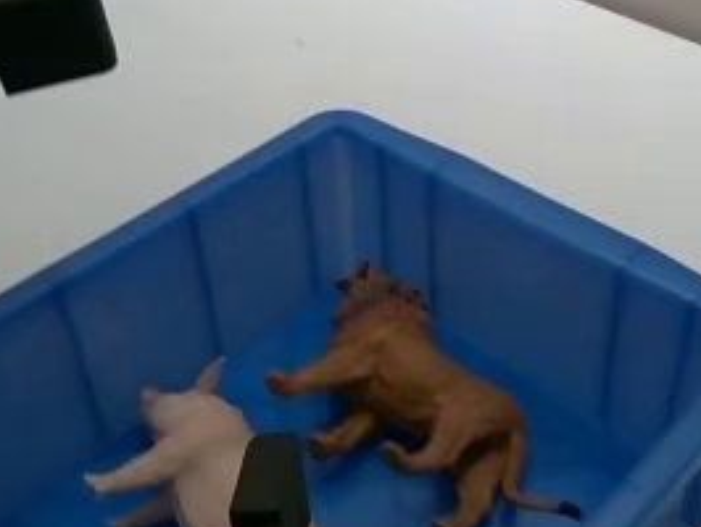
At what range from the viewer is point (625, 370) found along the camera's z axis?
1.029 feet

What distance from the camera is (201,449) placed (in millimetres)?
308

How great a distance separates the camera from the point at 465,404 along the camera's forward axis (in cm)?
31.8

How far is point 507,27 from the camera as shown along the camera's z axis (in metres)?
0.54

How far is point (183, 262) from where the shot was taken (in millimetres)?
332

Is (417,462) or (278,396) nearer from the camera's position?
(417,462)

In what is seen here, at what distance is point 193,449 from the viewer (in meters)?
0.31

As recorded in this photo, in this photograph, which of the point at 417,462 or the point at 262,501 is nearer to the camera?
the point at 262,501

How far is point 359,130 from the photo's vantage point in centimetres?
35.2

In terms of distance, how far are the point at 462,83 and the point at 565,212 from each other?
198 millimetres

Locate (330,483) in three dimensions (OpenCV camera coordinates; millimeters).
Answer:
(-5, 67, 327)

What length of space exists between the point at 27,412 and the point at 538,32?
330mm

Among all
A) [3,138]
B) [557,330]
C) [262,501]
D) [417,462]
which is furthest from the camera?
[3,138]

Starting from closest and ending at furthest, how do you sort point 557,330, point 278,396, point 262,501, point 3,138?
point 262,501
point 557,330
point 278,396
point 3,138

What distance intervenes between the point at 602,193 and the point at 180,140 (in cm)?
18.8

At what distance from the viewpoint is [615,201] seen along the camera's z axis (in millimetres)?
425

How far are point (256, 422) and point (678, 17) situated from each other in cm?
32.3

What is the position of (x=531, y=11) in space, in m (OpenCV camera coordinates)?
(0.098, -0.136, 0.547)

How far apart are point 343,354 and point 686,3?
30.3 centimetres

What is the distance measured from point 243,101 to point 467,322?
0.19m

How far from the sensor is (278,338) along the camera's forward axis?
0.37 metres

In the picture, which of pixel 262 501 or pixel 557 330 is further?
pixel 557 330

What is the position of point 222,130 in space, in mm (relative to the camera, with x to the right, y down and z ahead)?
(-57, -61, 480)
